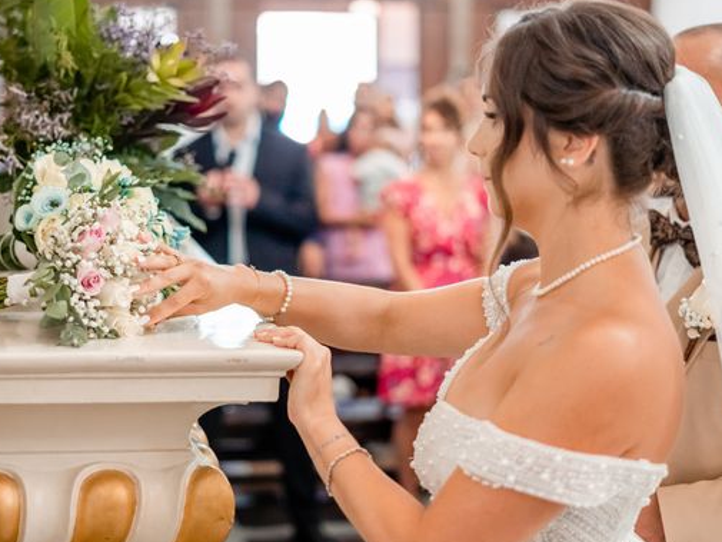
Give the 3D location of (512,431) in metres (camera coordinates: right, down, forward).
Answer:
(0.19, 0.20, 1.78)

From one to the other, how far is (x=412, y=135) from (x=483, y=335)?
8.46m

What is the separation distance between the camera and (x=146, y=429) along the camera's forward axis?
6.27ft

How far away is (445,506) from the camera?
179 centimetres

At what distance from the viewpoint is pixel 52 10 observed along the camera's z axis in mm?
2736

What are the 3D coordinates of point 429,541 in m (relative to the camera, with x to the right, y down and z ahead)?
(0.09, 0.35, 1.79)

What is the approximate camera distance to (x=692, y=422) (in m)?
2.45

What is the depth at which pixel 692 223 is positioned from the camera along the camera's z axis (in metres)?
2.10

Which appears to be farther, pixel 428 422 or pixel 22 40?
pixel 22 40

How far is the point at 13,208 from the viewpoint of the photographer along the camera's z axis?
96.7 inches

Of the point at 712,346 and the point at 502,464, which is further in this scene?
the point at 712,346

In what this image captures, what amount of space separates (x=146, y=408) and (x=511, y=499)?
0.50 meters

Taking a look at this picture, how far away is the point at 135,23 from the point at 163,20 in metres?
0.19

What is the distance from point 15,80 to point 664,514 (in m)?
1.48

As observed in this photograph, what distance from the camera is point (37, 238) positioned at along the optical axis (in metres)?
1.98

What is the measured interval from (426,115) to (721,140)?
3731 millimetres

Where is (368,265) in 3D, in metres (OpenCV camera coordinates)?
(0.04, -0.03, 6.86)

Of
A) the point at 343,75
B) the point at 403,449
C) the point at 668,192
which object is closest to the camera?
the point at 668,192

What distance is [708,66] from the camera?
2.50m

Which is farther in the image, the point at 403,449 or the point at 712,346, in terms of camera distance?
the point at 403,449

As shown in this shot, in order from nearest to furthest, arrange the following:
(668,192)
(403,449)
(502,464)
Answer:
(502,464) < (668,192) < (403,449)

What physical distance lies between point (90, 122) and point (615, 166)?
123 cm

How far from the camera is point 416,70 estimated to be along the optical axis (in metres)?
11.6
